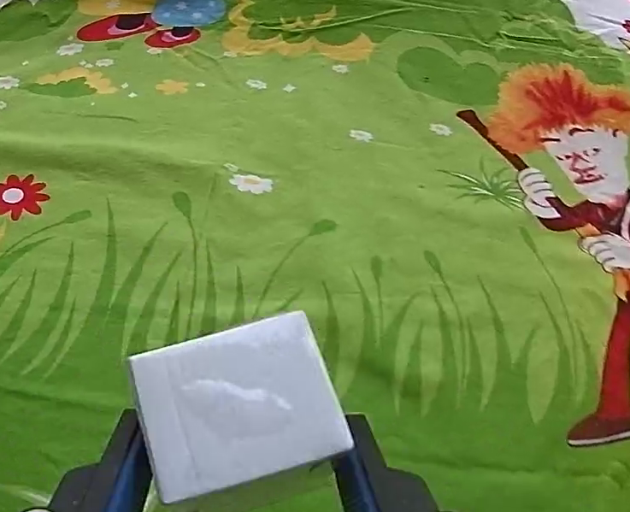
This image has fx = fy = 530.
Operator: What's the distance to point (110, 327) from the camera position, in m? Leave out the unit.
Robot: 0.21
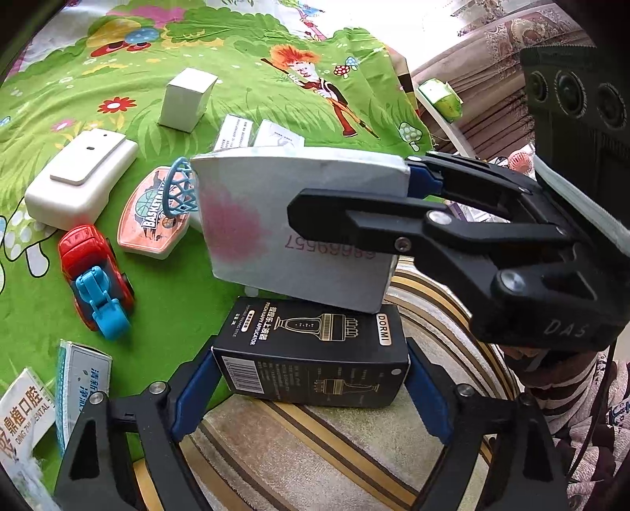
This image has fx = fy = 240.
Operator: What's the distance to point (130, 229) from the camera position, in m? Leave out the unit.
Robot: 0.11
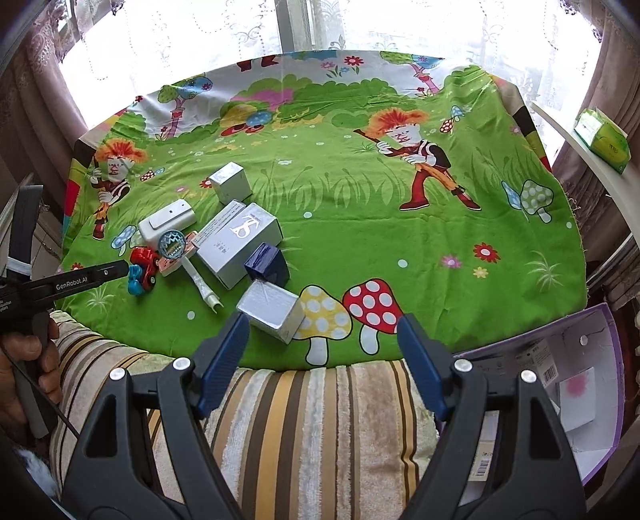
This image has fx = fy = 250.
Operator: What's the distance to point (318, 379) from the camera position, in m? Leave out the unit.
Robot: 0.16
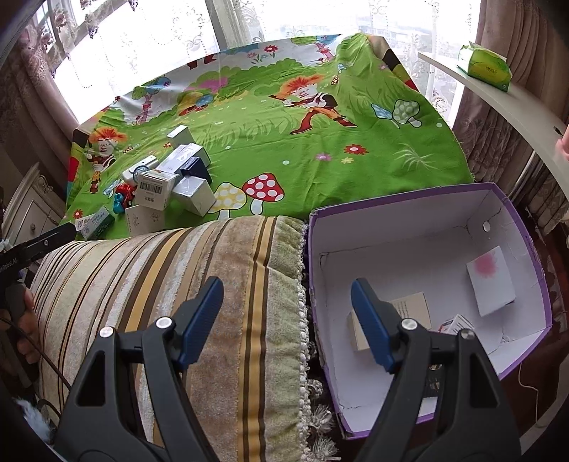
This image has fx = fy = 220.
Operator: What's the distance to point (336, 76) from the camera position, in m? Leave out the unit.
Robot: 0.42
